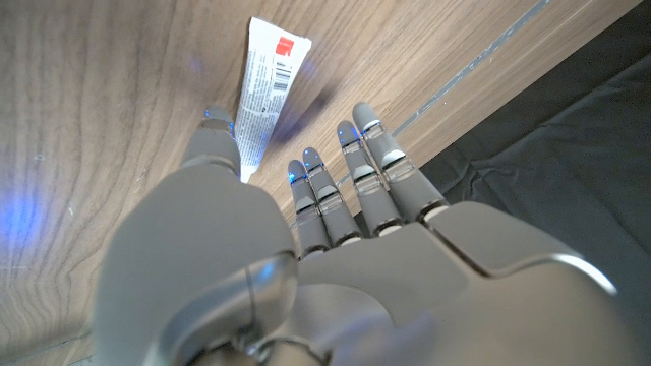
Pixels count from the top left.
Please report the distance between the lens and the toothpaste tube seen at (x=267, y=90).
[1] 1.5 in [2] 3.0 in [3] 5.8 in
3
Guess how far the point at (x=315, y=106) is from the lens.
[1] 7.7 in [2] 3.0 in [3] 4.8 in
1
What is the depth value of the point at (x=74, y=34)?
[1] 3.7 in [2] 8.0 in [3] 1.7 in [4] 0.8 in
1
